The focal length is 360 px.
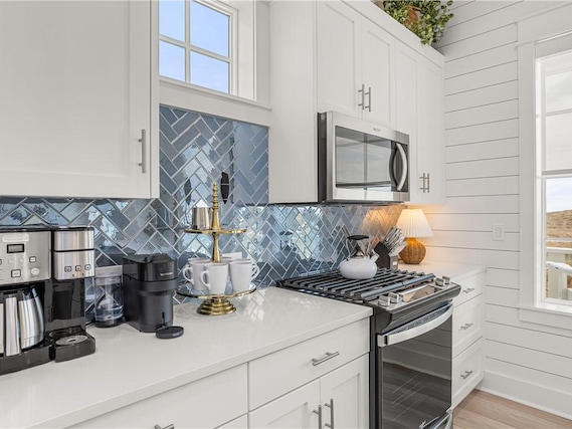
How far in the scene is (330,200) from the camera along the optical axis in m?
1.77

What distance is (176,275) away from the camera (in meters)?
1.27

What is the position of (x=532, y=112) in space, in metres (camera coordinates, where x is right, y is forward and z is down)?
(1.72, 2.47, -0.71)

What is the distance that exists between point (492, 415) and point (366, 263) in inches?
56.7

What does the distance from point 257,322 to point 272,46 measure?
1.43 m

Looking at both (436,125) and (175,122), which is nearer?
(175,122)

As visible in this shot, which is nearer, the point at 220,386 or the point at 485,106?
the point at 220,386

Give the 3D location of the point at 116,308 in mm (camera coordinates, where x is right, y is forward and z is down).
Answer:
(-607, 1315, 338)

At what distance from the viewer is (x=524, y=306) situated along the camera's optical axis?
250 centimetres

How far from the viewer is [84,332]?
3.63 ft

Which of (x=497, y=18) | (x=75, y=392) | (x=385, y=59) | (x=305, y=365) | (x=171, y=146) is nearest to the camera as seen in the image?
(x=75, y=392)

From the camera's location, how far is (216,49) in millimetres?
1882

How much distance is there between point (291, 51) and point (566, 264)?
2.36m

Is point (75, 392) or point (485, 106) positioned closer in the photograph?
point (75, 392)

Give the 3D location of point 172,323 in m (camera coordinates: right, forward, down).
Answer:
(-0.39, 1.27, 0.38)

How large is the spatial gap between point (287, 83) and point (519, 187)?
186 centimetres

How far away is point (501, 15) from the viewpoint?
2.62m

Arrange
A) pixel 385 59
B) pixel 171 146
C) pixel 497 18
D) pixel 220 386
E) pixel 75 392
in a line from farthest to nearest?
pixel 497 18
pixel 385 59
pixel 171 146
pixel 220 386
pixel 75 392

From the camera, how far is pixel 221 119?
175 cm

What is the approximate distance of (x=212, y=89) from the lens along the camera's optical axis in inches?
66.3

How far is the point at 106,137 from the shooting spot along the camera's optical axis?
42.6 inches

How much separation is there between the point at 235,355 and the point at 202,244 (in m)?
0.75

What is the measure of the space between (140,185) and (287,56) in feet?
3.67
